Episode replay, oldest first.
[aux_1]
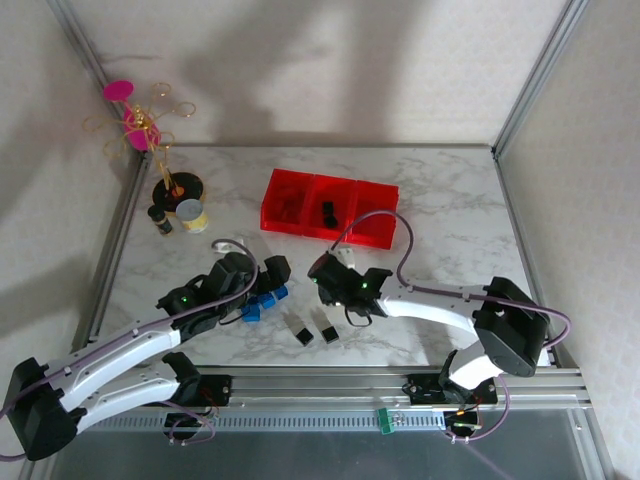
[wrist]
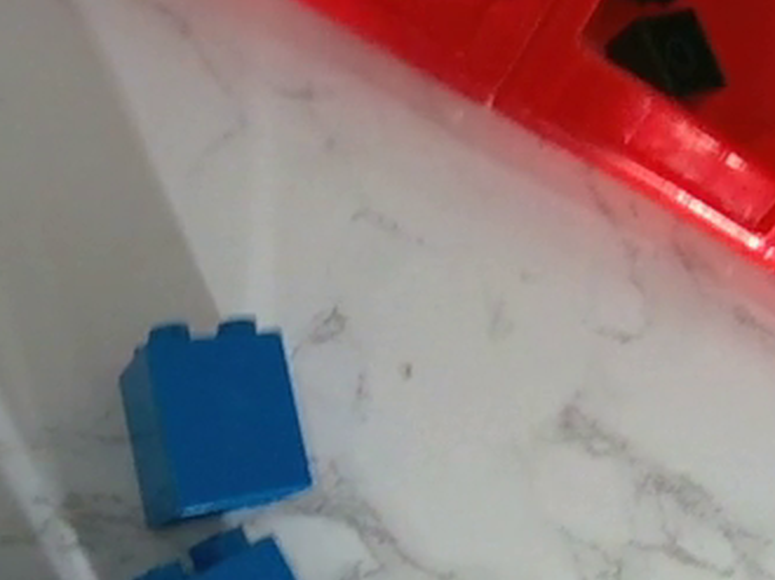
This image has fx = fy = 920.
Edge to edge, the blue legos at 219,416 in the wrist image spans 4.0 centimeters.
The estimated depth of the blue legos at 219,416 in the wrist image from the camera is 20.4 centimeters.
